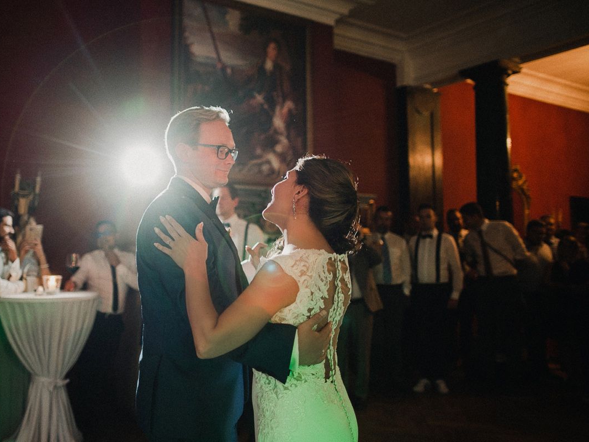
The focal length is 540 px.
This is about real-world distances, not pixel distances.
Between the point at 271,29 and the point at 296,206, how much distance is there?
177 inches

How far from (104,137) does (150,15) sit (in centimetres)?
123

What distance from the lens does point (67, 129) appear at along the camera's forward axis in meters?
5.11

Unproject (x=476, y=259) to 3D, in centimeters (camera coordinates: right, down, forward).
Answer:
(181, 38, 535)

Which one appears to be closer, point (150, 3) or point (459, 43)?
point (150, 3)

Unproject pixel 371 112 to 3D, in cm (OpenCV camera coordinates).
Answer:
(106, -148, 738)

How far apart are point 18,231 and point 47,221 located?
0.40 m

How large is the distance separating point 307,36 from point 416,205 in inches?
110

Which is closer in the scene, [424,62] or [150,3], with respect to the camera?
[150,3]

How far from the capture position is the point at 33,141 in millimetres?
4935

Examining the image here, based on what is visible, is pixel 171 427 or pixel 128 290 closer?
pixel 171 427

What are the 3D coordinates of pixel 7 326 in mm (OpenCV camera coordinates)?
(-1821, 671, 3379)

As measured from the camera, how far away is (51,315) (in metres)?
3.39

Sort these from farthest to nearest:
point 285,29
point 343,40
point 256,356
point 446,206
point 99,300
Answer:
1. point 446,206
2. point 343,40
3. point 285,29
4. point 99,300
5. point 256,356

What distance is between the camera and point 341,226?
65.9 inches

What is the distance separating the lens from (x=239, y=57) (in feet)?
17.9

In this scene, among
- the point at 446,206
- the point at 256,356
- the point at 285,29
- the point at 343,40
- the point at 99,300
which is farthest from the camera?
the point at 446,206

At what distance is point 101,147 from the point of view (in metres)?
5.21

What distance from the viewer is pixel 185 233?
150cm

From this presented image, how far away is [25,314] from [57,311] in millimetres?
197

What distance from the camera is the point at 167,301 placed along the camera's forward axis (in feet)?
5.00

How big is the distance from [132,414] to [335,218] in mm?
3426

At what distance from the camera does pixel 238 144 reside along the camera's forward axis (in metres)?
5.49
